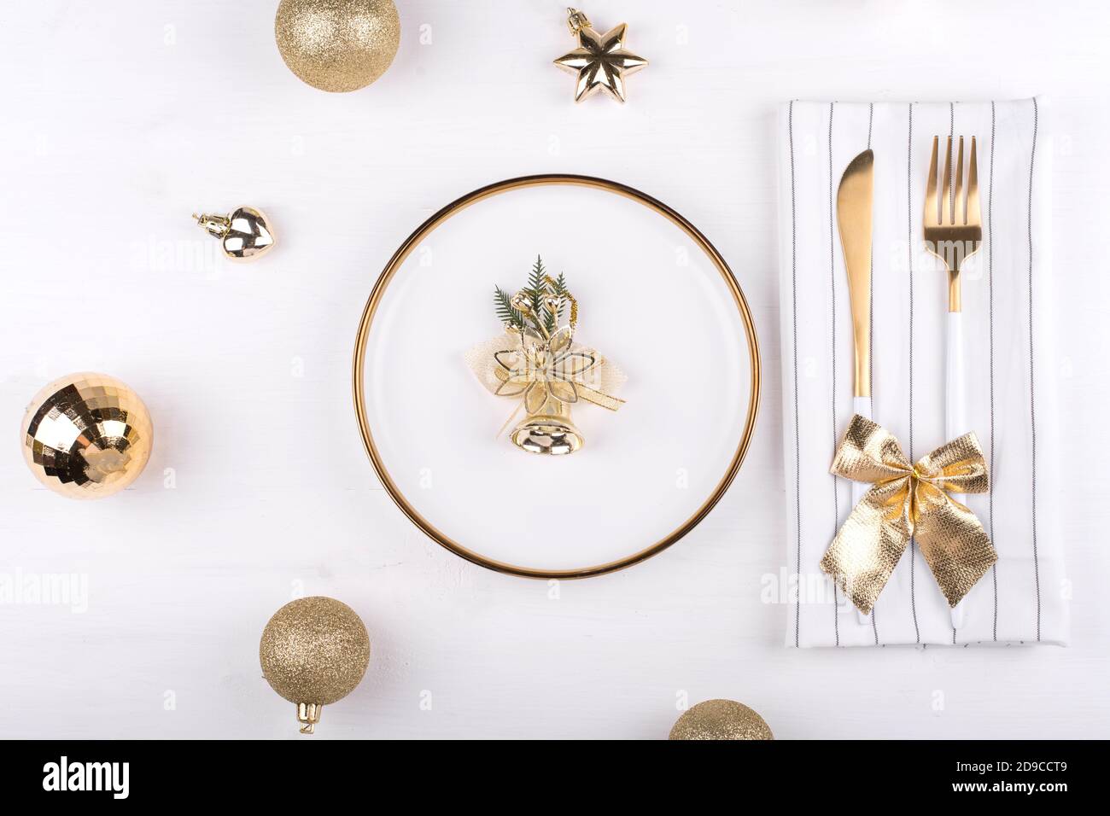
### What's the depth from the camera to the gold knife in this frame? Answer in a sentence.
I'd say 570mm.

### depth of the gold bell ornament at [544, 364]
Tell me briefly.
About 558mm.

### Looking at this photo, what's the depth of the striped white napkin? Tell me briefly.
572mm from the camera.

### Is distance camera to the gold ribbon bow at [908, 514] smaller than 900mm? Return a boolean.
true

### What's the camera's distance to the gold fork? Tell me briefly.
Approximately 568mm.

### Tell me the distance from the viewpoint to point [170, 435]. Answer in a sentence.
The depth is 585mm.

